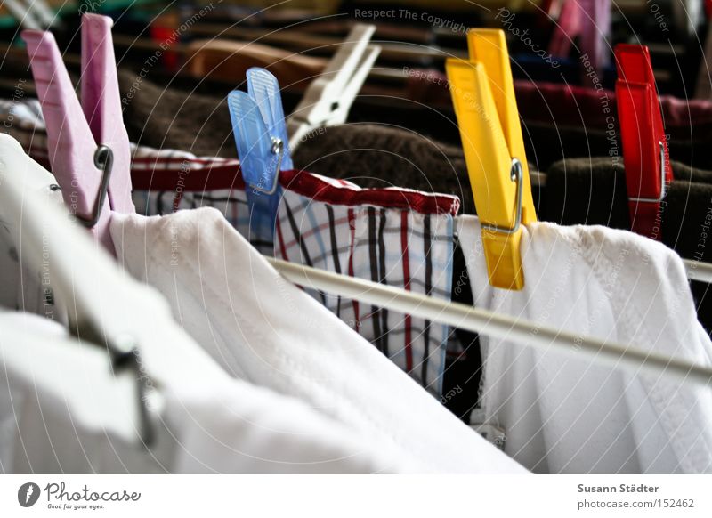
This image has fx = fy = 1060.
The scene depth at the pink clothespin at x=84, y=126 is 29 centimetres.
Measured from the camera, the spot at x=669, y=443 is 30 centimetres away.
Looking through the camera, the plastic clothespin at x=493, y=150 is about 29 centimetres away.
The actual distance between the pink clothespin at x=84, y=126 and the clothespin metal spring at x=103, y=187 is close to 2 centimetres.
